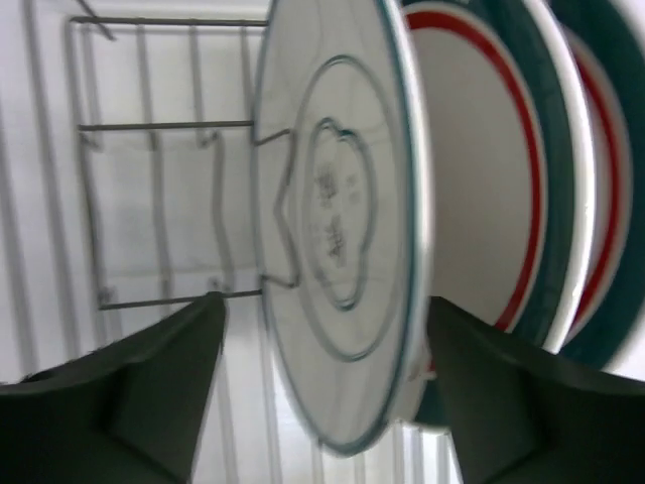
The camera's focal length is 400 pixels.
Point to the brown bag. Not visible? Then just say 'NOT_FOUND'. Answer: NOT_FOUND
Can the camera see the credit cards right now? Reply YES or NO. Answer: NO
